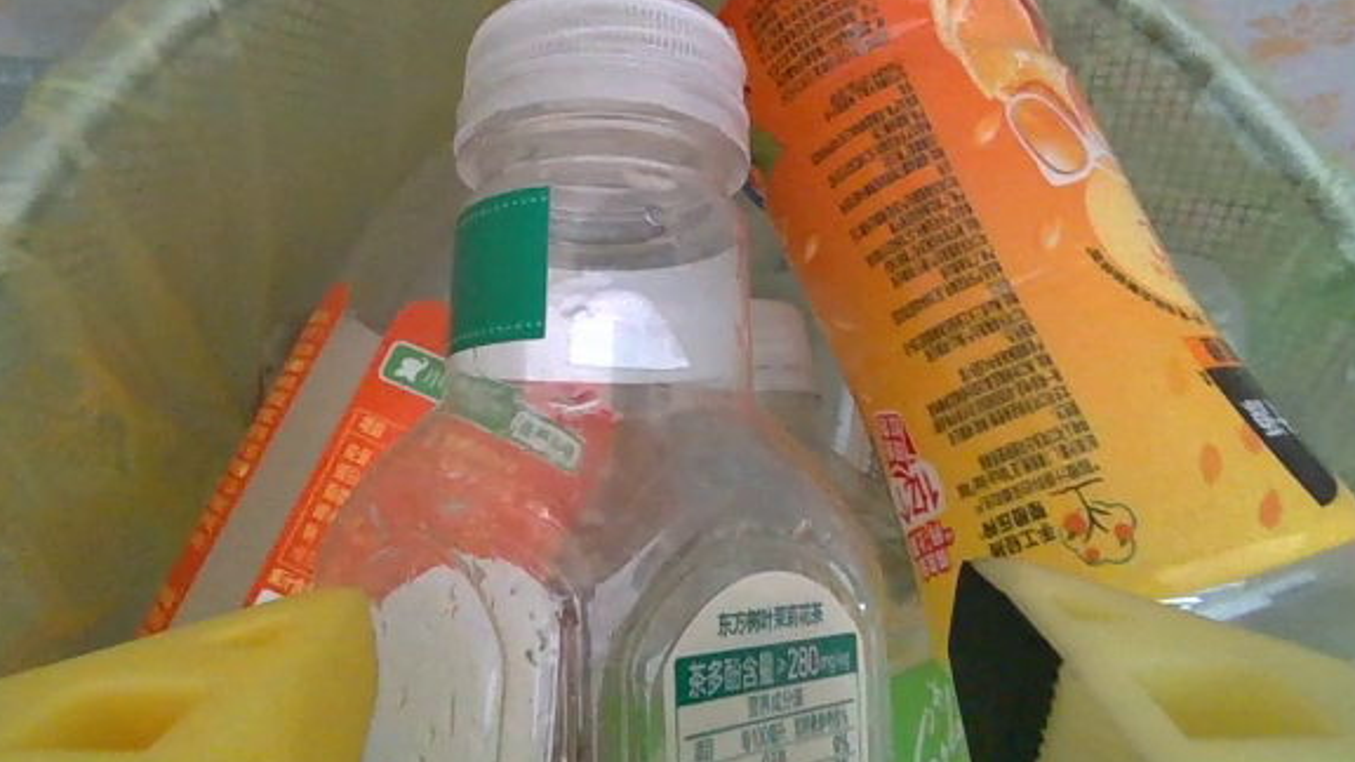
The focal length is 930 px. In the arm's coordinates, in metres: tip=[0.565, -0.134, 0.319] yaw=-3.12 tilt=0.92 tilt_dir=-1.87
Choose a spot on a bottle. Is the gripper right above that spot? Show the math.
Bottle: at (622, 586)
Where the gripper would land: (634, 611)
Offset right in the image ≈ -0.002 m
Offset up in the image ≈ 0.003 m
Image right, in the arm's axes = (cos(yaw), sin(yaw)) = (cos(-3.12), sin(-3.12)) = (-1.000, -0.022)
Image up, in the arm's axes = (-sin(yaw), cos(yaw)) = (0.022, -1.000)
Move = offset right × image right + offset up × image up = -0.002 × (-1.000, -0.022) + 0.003 × (0.022, -1.000) = (0.002, -0.003) m
New position = tip + move = (0.565, -0.134) + (0.002, -0.003) = (0.567, -0.137) m
Length of the move = √(0.002² + (-0.003)²) = 0.004 m
Lined up (within 0.02 m)? 0.004 < 0.02, so yes
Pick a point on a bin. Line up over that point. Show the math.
Bin: at (114, 273)
Where the gripper would land: (634, 611)
Offset right in the image ≈ -0.065 m
Offset up in the image ≈ 0.045 m
Image right, in the arm's axes = (cos(yaw), sin(yaw)) = (cos(-3.12), sin(-3.12)) = (-1.000, -0.022)
Image up, in the arm's axes = (-sin(yaw), cos(yaw)) = (0.022, -1.000)
Move = offset right × image right + offset up × image up = -0.065 × (-1.000, -0.022) + 0.045 × (0.022, -1.000) = (0.066, -0.044) m
New position = tip + move = (0.565, -0.134) + (0.066, -0.044) = (0.631, -0.178) m
Length of the move = √(0.066² + (-0.044)²) = 0.079 m
Lined up to begin with (within 0.02 m)? 0.079 ≥ 0.02, so no
